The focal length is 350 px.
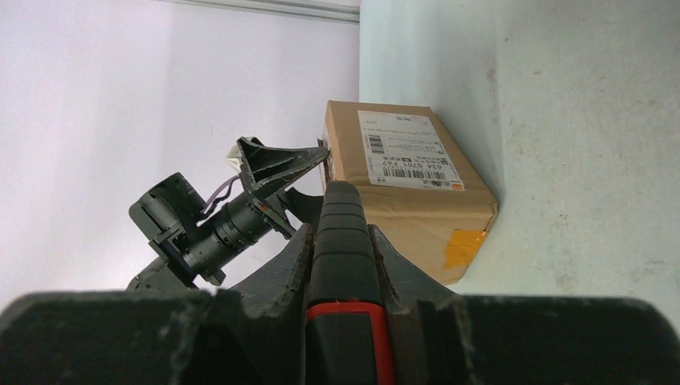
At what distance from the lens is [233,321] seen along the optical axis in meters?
0.043

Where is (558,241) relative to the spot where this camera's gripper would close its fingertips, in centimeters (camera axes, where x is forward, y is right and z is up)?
(5.9, 13.2, -1.1)

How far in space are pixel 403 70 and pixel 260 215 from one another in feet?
0.967

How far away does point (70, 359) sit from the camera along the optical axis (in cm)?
3.2

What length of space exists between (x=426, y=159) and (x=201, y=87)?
66.5cm

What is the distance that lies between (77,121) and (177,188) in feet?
1.686

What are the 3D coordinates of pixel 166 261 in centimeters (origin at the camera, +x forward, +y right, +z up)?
(38.2, -19.7, -7.6)

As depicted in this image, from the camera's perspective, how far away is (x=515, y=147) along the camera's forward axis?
0.251 meters

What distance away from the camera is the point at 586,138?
0.625 feet

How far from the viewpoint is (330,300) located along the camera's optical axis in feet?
0.271

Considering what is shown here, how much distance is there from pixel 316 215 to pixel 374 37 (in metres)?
0.433

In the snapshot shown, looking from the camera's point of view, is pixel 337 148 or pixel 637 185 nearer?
pixel 637 185

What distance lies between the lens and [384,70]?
60.2 cm

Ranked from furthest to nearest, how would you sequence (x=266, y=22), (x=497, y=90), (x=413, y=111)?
(x=266, y=22)
(x=413, y=111)
(x=497, y=90)

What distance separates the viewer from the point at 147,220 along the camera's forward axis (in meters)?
0.382

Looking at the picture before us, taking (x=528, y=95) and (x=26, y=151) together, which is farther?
(x=26, y=151)

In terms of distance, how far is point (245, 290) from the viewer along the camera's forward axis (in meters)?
0.082

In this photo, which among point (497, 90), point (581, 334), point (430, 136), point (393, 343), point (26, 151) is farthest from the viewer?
point (26, 151)

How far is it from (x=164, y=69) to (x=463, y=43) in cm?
69.2

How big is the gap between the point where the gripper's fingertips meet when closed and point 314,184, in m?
0.672

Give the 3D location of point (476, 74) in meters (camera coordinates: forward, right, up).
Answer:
(0.306, 0.119, 0.106)

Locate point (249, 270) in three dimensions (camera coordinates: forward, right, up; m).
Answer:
(0.765, -0.207, -0.173)

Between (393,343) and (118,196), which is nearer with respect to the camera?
(393,343)

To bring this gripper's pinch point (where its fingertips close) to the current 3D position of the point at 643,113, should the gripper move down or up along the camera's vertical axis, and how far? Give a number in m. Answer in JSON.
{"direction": "up", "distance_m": 0.055}

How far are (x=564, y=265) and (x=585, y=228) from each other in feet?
0.088

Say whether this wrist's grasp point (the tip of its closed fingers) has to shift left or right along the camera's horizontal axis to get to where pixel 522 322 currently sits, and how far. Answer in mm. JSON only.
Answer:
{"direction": "right", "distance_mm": 18}

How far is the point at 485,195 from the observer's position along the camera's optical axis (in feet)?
0.871
